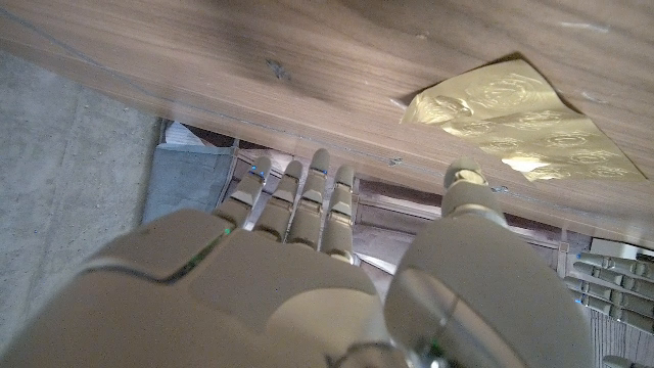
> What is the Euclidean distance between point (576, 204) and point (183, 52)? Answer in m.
0.518
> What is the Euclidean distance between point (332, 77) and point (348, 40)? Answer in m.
0.044
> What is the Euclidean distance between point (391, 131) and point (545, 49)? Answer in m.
0.145
